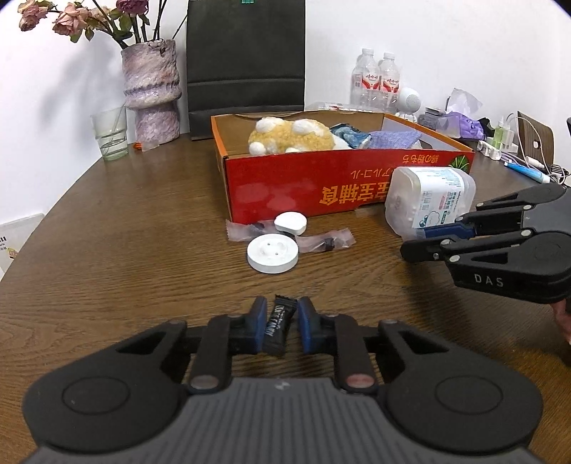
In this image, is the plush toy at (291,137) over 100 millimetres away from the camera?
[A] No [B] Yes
B
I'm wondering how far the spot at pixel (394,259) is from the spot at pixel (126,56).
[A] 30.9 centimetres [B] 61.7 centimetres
B
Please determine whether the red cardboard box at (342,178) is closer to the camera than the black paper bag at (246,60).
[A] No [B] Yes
B
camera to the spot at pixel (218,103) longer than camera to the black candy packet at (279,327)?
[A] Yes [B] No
A
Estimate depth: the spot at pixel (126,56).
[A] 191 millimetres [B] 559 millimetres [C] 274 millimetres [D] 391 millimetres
D
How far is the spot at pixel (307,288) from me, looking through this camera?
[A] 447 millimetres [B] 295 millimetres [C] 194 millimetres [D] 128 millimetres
C
